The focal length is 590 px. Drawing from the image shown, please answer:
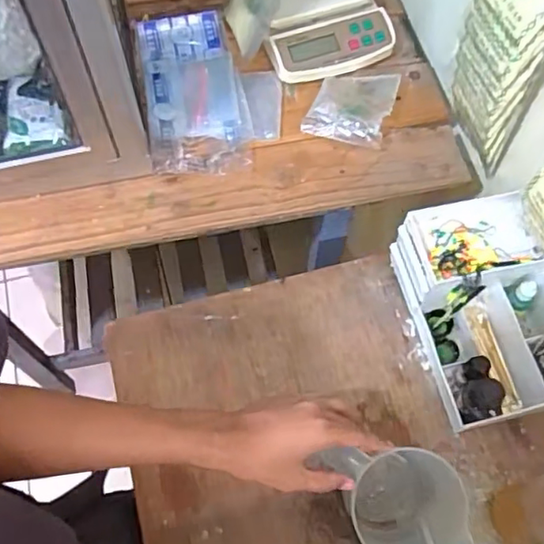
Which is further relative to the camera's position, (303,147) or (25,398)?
(303,147)

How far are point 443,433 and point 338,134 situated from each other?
1.187 feet

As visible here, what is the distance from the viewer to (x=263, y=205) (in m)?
0.67

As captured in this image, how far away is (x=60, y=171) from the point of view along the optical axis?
634 mm

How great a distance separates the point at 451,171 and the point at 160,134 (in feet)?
1.12

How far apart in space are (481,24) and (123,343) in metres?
0.50

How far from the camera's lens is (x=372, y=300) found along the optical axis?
711 mm

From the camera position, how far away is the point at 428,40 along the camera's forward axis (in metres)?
0.83

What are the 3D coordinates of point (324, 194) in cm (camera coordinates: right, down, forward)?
(6.0, -8.8, 67.9)

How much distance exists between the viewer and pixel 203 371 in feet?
2.21

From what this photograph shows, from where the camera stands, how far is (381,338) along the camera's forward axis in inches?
27.16

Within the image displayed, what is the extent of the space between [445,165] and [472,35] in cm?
14.7

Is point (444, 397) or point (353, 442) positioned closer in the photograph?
point (353, 442)

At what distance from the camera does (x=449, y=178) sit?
0.69 m

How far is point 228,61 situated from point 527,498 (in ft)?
1.89

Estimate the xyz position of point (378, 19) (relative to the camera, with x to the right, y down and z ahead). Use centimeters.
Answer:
(13.3, -31.6, 74.2)

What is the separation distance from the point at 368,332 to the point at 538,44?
0.34 meters

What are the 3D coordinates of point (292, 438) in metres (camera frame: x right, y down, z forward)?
(0.016, 0.134, 0.473)

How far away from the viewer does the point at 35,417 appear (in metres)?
0.43

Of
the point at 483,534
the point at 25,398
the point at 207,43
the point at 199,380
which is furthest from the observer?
the point at 207,43

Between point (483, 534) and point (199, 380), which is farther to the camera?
point (199, 380)

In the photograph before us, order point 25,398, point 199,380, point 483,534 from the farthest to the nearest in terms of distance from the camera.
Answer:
point 199,380 > point 483,534 > point 25,398

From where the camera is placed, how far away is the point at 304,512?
0.60 meters
